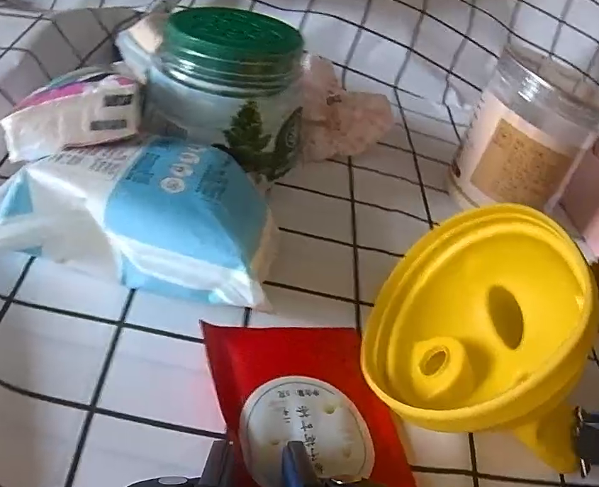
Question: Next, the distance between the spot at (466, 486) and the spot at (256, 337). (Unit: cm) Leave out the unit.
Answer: 10.0

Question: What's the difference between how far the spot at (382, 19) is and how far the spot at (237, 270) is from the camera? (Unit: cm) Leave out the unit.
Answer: 25.2

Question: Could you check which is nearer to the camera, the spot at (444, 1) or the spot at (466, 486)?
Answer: spot at (466, 486)

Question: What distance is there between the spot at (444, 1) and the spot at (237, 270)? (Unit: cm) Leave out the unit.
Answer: 38.9

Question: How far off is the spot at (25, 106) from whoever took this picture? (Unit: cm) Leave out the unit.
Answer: 18.6

